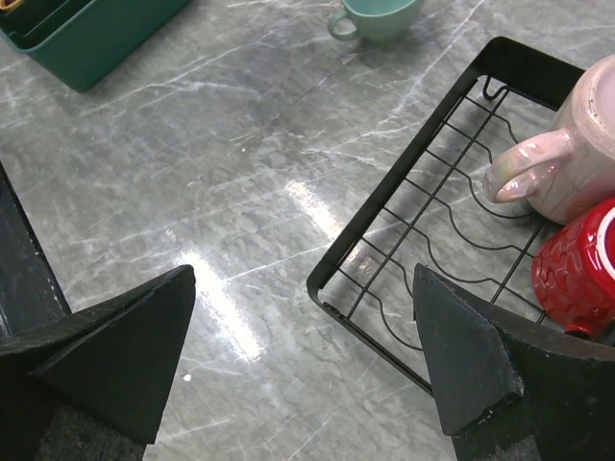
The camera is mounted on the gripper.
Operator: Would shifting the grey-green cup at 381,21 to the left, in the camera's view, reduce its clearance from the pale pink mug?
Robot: No.
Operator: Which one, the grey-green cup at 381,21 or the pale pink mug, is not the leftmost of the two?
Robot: The pale pink mug.
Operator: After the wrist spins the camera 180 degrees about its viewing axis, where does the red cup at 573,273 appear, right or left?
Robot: Left.
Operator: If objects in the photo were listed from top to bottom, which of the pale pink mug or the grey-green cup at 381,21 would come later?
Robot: The pale pink mug.
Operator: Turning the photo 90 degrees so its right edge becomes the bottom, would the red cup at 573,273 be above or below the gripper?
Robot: Below.
